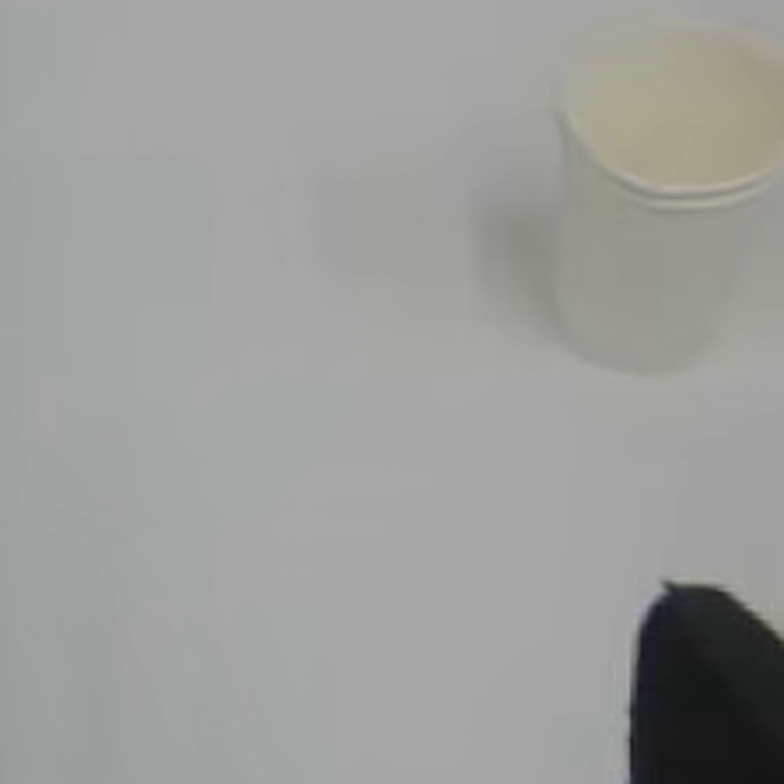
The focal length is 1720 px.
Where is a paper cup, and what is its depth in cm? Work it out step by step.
Location: (684, 120)
Edge pixels: (675, 366), (684, 30)
Apparent size = sqrt((684 - 675)^2 + (366 - 30)^2) = 336 px
Physical size: about 10.2 cm
Distance = focal length * physical size / apparent size = 1720 * 10.2 / 336 = 52.2 cm
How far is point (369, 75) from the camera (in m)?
0.636
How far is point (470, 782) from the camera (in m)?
0.437
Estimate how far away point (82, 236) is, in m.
0.579
